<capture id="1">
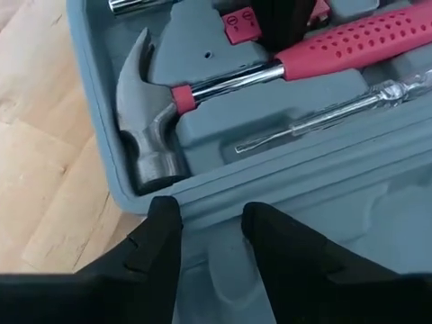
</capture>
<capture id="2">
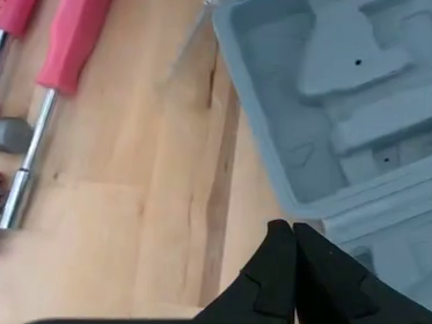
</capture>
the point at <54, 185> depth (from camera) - 220 mm
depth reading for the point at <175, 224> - 192 mm
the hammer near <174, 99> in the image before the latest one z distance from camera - 114 mm
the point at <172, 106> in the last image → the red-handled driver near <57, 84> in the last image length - 68 mm
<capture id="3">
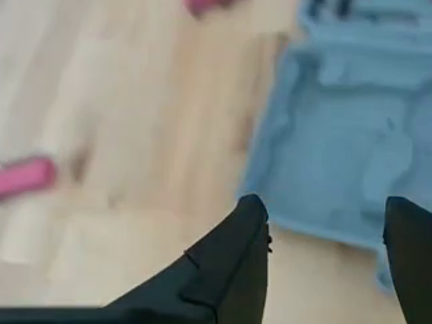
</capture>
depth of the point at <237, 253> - 75 mm
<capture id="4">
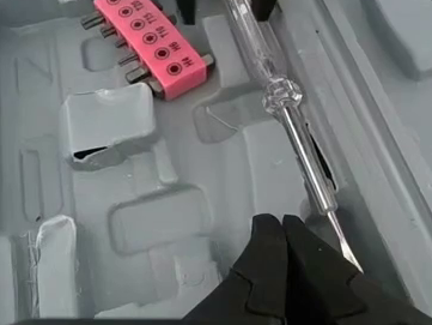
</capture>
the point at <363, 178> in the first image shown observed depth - 112 mm
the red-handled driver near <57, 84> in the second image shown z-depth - 224 mm
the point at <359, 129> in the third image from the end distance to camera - 162 mm
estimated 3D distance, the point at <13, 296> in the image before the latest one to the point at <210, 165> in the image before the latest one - 148 mm
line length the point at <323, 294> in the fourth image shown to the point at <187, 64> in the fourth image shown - 119 mm
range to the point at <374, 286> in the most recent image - 65 mm
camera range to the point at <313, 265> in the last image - 75 mm
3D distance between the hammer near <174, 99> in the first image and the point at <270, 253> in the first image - 67 mm
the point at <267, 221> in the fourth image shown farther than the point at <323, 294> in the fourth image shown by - 38 mm
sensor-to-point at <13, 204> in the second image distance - 217 mm
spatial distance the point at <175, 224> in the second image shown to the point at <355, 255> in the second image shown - 89 mm
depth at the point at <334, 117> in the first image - 114 mm
